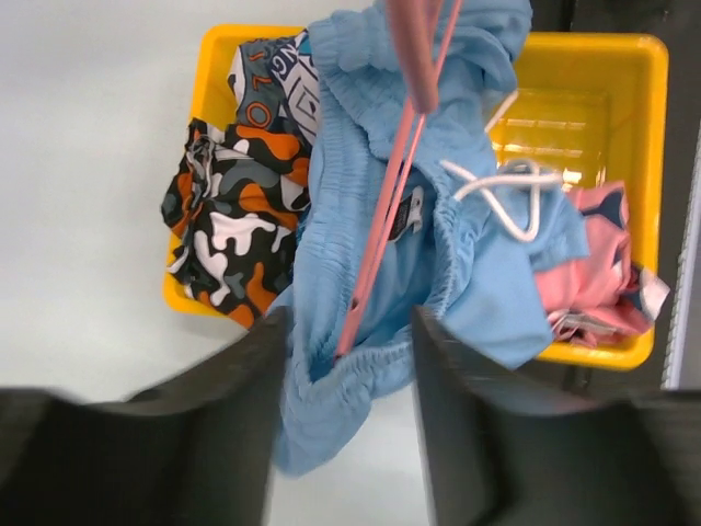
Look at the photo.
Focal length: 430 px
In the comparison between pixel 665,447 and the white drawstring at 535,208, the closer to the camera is pixel 665,447.
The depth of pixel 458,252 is 10.5 in.
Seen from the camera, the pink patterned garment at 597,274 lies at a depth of 11.6 in.
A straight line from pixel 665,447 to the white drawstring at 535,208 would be 11.0 in long.
